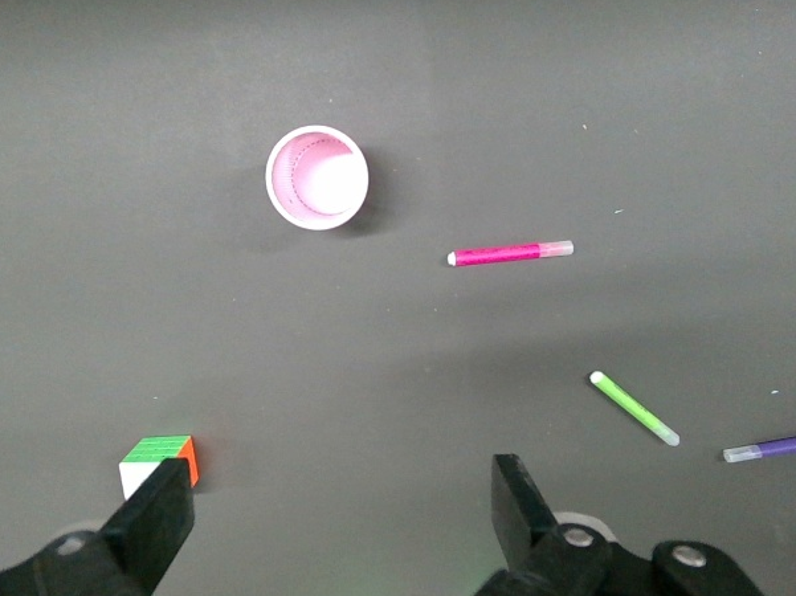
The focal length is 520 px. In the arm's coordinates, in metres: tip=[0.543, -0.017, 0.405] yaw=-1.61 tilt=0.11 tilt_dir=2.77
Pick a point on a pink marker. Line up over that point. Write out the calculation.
Pink marker: at (513, 254)
Where the gripper would land: (380, 280)
Error right in the image ≈ 0.143 m
Error up in the image ≈ 0.028 m
Image right, in the arm's axes = (cos(yaw), sin(yaw)) = (cos(-1.61), sin(-1.61)) = (-0.039, -0.999)
Image up, in the arm's axes = (-sin(yaw), cos(yaw)) = (0.999, -0.039)
Move = error right × image right + error up × image up = 0.143 × (-0.039, -0.999) + 0.028 × (0.999, -0.039) = (0.022, -0.144) m
New position = tip + move = (0.543, -0.017) + (0.022, -0.144) = (0.565, -0.161) m
Length of the move = √(0.022² + (-0.144)²) = 0.146 m
Lined up before moving (within 0.02 m)? 0.146 ≥ 0.02, so no
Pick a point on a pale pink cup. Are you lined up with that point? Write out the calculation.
Pale pink cup: at (318, 179)
Where the gripper would land: (380, 280)
Error right in the image ≈ -0.063 m
Error up in the image ≈ 0.112 m
Image right, in the arm's axes = (cos(yaw), sin(yaw)) = (cos(-1.61), sin(-1.61)) = (-0.039, -0.999)
Image up, in the arm's axes = (-sin(yaw), cos(yaw)) = (0.999, -0.039)
Move = error right × image right + error up × image up = -0.063 × (-0.039, -0.999) + 0.112 × (0.999, -0.039) = (0.114, 0.059) m
New position = tip + move = (0.543, -0.017) + (0.114, 0.059) = (0.657, 0.042) m
Length of the move = √(0.114² + 0.059²) = 0.128 m
Lined up (within 0.02 m)? 0.128 ≥ 0.02, so no
